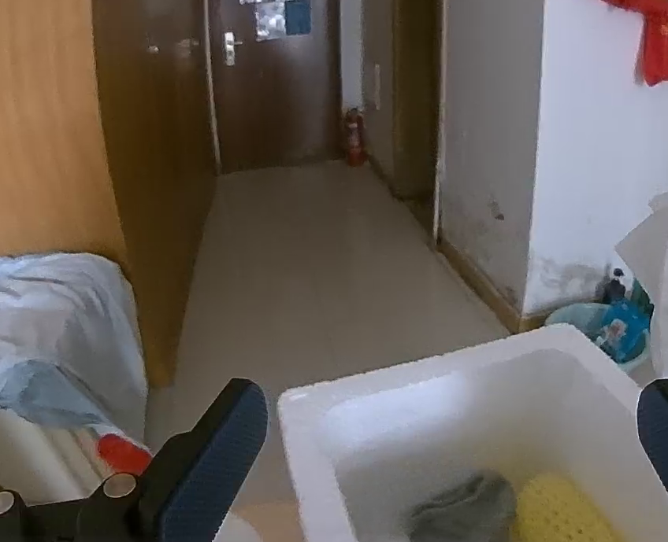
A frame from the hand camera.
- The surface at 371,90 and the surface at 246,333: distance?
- 217 centimeters
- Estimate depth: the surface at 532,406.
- 26 centimeters
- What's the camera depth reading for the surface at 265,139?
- 372 centimeters
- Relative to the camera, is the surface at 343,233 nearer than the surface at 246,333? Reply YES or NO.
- NO
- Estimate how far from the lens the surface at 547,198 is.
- 140 centimeters
